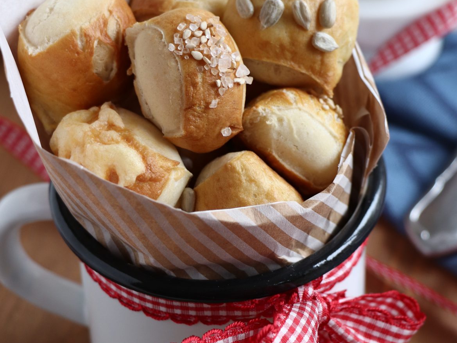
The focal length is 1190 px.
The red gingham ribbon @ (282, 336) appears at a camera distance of 30.1 centimetres.
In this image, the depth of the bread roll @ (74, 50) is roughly 30.3 centimetres.
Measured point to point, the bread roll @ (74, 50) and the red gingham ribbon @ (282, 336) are 8.9 centimetres apart.
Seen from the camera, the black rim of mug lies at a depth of 29.7 centimetres.
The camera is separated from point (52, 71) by 30.5 centimetres.
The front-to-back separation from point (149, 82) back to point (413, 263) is 9.2 centimetres.
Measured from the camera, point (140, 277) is 30.0 centimetres away.
